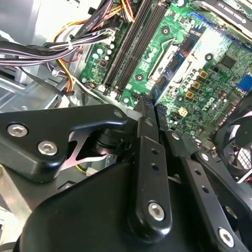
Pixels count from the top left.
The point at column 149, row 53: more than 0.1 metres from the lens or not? Yep.
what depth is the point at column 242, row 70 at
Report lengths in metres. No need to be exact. Roughly 0.31 metres from the viewpoint.
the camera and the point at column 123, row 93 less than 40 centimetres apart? Yep.
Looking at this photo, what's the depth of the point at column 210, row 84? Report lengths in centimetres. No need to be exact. The point at column 210, row 84 sits about 32 centimetres away.
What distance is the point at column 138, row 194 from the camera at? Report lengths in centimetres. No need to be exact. It's roughly 7 centimetres from the lens.
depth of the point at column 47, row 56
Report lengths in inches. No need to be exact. The camera is 9 inches from the point at column 47, row 56.
